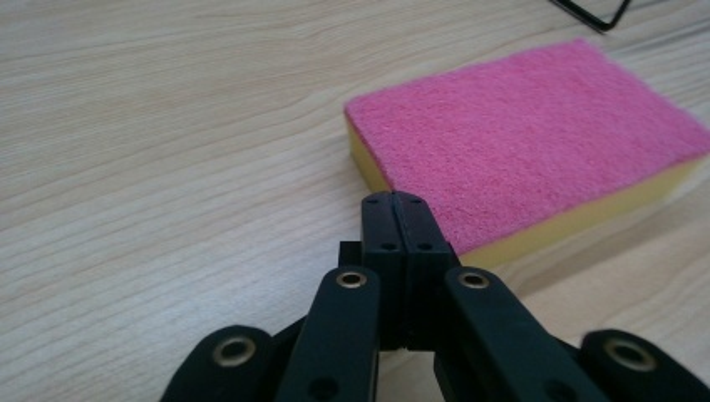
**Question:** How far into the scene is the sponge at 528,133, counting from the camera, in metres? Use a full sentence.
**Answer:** The distance from the camera to the sponge at 528,133 is 0.127 metres.

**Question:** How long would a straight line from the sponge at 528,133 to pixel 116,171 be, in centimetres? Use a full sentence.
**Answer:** The distance of the sponge at 528,133 from pixel 116,171 is about 16.1 centimetres.

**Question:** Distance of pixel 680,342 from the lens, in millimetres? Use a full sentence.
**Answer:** The range from the camera to pixel 680,342 is 114 millimetres.

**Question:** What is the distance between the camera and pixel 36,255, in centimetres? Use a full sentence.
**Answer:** Looking through the camera, pixel 36,255 is about 12.7 centimetres away.

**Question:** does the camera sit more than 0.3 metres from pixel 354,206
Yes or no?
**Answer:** No

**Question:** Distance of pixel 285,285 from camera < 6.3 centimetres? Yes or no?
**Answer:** No

